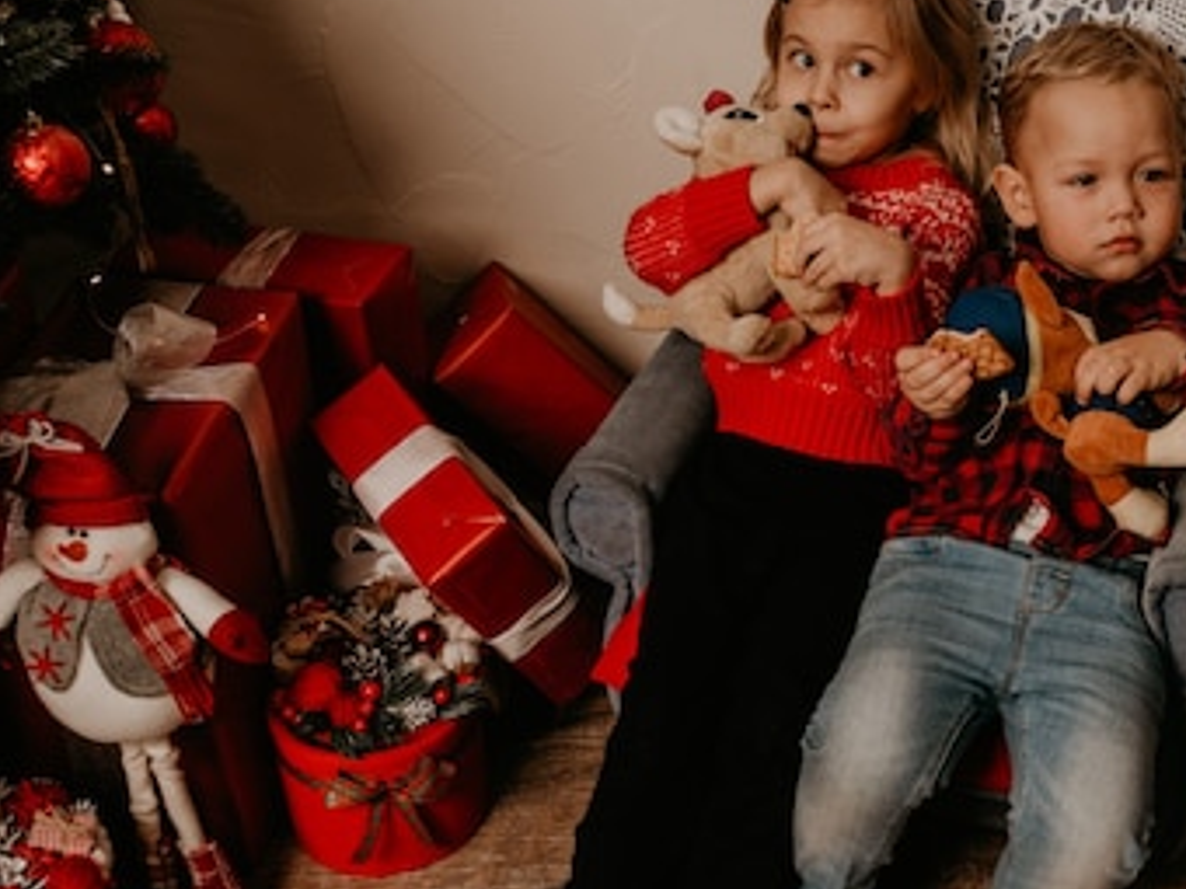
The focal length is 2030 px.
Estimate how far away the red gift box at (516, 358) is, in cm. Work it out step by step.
Endpoints: (451, 308), (598, 429)
Real size ≈ 22.4 cm
Size in pixels = √((598 - 451)² + (429 - 308)²) = 190 px
Depth = focal length × real size / size in pixels = 2030 × 22.4 / 190 = 239.3 cm
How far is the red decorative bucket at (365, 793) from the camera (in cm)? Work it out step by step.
Endpoints: (283, 796), (490, 796)
Real size ≈ 21.7 cm
Size in pixels = 490 - 283 = 207 px
Depth = focal length × real size / size in pixels = 2030 × 21.7 / 207 = 212.8 cm
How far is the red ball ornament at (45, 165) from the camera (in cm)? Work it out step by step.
Endpoints: (50, 122), (51, 209)
Real size ≈ 7.4 cm
Size in pixels = √((51 - 50)² + (209 - 122)²) = 87 px
Depth = focal length × real size / size in pixels = 2030 × 7.4 / 87 = 172.7 cm
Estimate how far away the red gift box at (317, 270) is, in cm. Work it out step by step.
Endpoints: (160, 271), (413, 252)
Real size ≈ 28.8 cm
Size in pixels = √((413 - 160)² + (271 - 252)²) = 254 px
Depth = focal length × real size / size in pixels = 2030 × 28.8 / 254 = 230.2 cm
